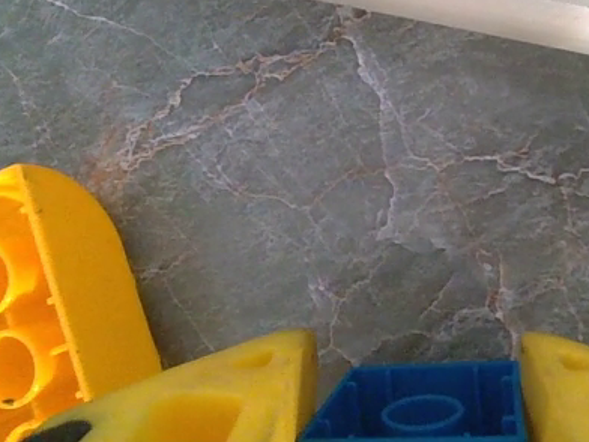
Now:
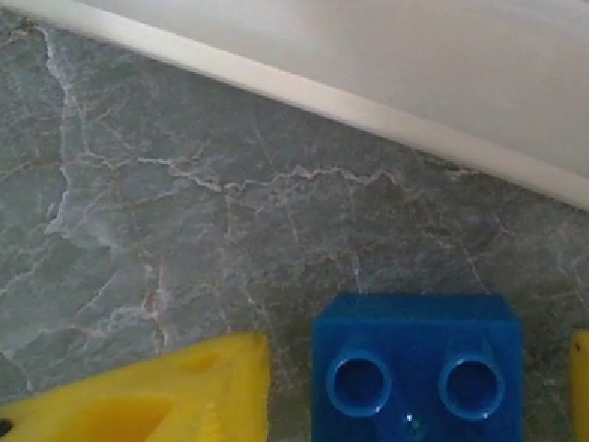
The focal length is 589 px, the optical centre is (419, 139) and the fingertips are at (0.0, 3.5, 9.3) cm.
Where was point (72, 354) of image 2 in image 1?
[419, 358]
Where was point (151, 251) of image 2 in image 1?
[488, 250]
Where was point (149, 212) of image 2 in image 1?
[481, 211]
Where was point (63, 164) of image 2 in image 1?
[387, 170]
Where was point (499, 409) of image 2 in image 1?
out of view
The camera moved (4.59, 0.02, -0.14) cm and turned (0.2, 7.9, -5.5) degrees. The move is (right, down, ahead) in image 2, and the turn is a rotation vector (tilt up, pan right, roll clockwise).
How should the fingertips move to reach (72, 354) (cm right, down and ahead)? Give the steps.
Same point in image 1: (419, 358)
Lens distortion: small
With the camera's turn undone = (419, 358) rotated by (-0.2, -7.9, 5.5) degrees = (316, 358)
Parallax in x = 316 - 72 = 244 px
Pixels from centre = 316 - 419 = -103 px
Depth = (focal length * move right - pixels from centre * move ahead) / parallax = (589 * 4.59 - (-103) * (-0.14)) / 244 = (2703.51 - 14.42) / 244 = 2689.09 / 244 = 11.0 cm
Right of the camera = (x - centre x) * depth / focal length = (72 - 419) * 11.0 / 589 = -6.5 cm
Down from the camera = (y - centre y) * depth / focal length = (354 - 139) * 11.0 / 589 = 4.0 cm
Offset = (right, down, depth) - fingertips = (-6.5, 4.0, 11.0) - (0.0, 3.5, 9.3) = (-6.5, 0.5, 1.7) cm
Would closing now pinch that exact spot? no
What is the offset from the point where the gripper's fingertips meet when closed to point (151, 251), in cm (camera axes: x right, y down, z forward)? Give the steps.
Same point in image 1: (488, 250)
Lens distortion: small
With the camera's turn undone = (488, 250) rotated by (-0.2, -7.9, 5.5) degrees = (396, 254)
Parallax in x = 396 - 151 = 245 px
Pixels from centre = 396 - 419 = -23 px
Depth = (focal length * move right - pixels from centre * move ahead) / parallax = (589 * 4.59 - (-23) * (-0.14)) / 245 = (2703.51 - 3.22) / 245 = 2700.29 / 245 = 11.0 cm
Right of the camera = (x - centre x) * depth / focal length = (151 - 419) * 11.0 / 589 = -5.0 cm
Down from the camera = (y - centre y) * depth / focal length = (251 - 139) * 11.0 / 589 = 2.1 cm
Offset = (right, down, depth) - fingertips = (-5.0, 2.1, 11.0) - (0.0, 3.5, 9.3) = (-5.0, -1.4, 1.7) cm
Would closing now pinch that exact spot? no
